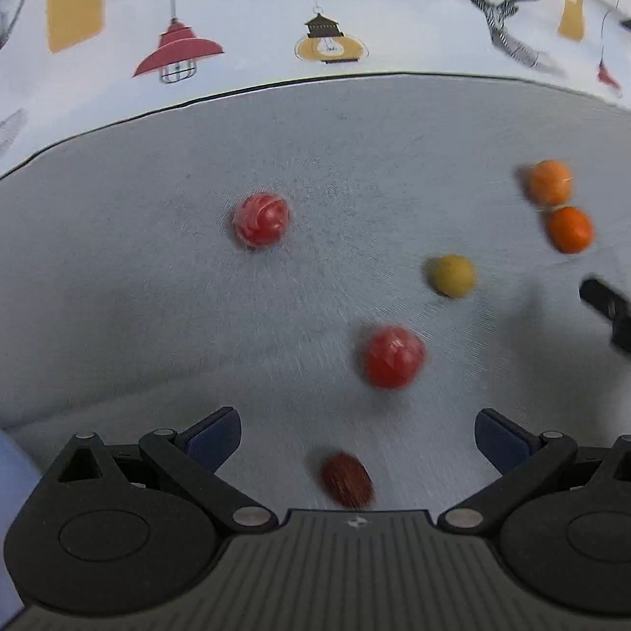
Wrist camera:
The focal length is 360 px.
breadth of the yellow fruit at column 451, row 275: 0.028 meters.
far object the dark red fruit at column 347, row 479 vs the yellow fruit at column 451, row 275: The yellow fruit.
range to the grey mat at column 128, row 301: 0.176 meters.
